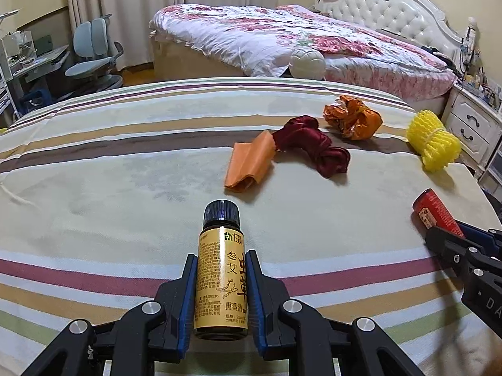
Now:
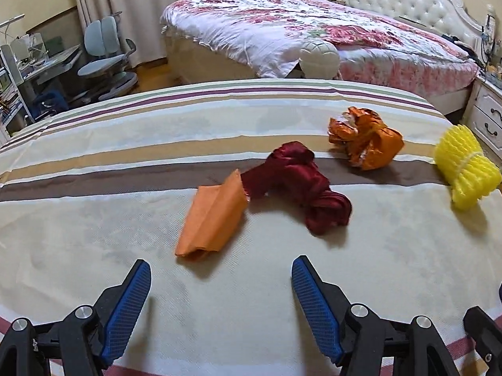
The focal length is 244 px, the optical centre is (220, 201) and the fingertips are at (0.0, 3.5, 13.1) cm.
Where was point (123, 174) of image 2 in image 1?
[159, 139]
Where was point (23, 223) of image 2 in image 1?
[56, 181]
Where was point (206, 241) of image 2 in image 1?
[253, 172]
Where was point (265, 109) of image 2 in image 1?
[273, 97]
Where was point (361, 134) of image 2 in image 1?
[350, 114]
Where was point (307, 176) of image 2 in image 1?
[317, 135]
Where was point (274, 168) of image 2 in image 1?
[292, 130]
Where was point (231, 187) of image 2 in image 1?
[264, 139]
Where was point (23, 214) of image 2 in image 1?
[55, 174]
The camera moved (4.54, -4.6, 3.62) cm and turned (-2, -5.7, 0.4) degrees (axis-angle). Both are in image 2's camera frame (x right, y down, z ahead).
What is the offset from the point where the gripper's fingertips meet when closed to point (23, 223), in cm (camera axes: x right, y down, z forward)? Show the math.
Match in image 1: (56, 181)
Lens distortion: too large to triangulate
Depth by eye ≈ 17.2 cm
Right of the camera ≈ -18.5 cm
Down from the camera ≈ 2.0 cm
Offset = (right, down, depth) − fingertips = (-18.5, 2.0, 17.2) − (0.0, 3.5, 13.1) = (-18.5, -1.5, 4.1) cm
Between the fingers? no
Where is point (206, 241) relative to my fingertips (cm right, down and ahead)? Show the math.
Match in image 1: (253, 172)
Lens distortion: small
With the camera's turn undone = (253, 172) rotated by (2, 5.7, -0.4) degrees = (278, 162)
Shift in y = 162 − 241 = -79 px
Pixels from centre = 162 − 201 = -39 px
Depth = (focal length × move down − pixels from centre × move ahead) / shift = (244 × (-4.6) − (-39) × 3.62) / (-79) = (-1122.4 − (-141.18)) / (-79) = -981.22 / (-79) = 12.4 cm
Right of the camera = (x − centre x) × depth / focal length = (206 − 220) × 12.4 / 244 = -0.7 cm
Down from the camera = (y − centre y) × depth / focal length = (241 − 201) × 12.4 / 244 = 2.0 cm
Offset = (right, down, depth) − fingertips = (-0.7, 2.0, 12.4) − (0.0, 3.5, 13.1) = (-0.7, -1.5, -0.7) cm
Between the fingers? maybe
